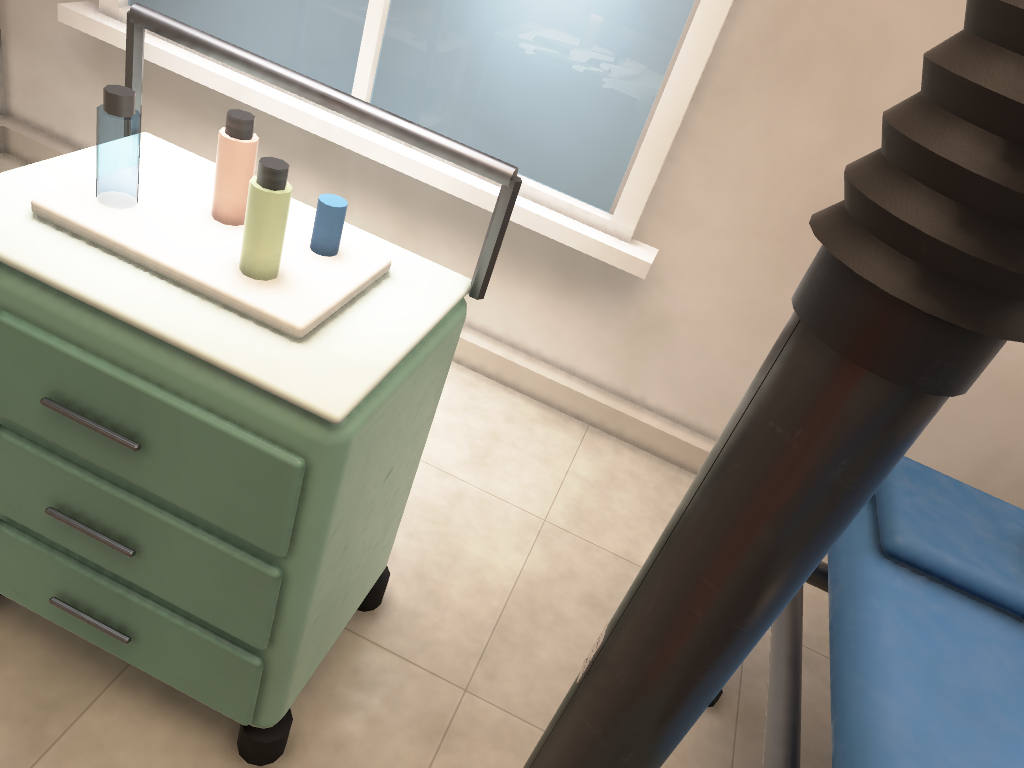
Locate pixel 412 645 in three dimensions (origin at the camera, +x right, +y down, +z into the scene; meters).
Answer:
(-0.219, 0.575, 1.736)

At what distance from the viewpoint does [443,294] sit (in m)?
1.295

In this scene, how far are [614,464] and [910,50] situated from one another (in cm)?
136.6

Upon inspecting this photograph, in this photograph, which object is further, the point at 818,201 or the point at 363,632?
the point at 818,201

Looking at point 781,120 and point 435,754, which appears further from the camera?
point 781,120

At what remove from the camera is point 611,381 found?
8.534ft

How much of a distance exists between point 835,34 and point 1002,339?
2050 mm

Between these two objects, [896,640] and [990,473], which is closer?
[896,640]

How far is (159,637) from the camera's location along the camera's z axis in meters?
1.312

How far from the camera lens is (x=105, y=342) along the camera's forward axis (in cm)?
104.5

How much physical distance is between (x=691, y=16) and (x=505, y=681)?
1.691m

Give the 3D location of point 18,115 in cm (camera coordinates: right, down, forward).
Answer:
(-179.5, -97.7, 287.1)

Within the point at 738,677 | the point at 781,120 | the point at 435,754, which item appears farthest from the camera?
the point at 781,120

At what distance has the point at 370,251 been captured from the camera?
1.280 metres

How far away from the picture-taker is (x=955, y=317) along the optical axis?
20.1 centimetres

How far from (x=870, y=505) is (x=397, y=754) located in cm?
100.5

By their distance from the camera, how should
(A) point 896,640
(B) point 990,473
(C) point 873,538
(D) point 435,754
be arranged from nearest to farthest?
(A) point 896,640
(C) point 873,538
(D) point 435,754
(B) point 990,473

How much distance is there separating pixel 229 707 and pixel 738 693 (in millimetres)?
1187

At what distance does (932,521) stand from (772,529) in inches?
49.12

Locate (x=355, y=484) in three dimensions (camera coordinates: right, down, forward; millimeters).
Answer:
(-228, 147, 1151)

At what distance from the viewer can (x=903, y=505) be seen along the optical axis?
1337 millimetres

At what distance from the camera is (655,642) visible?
0.301 meters

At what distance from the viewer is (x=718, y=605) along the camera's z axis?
0.280 metres
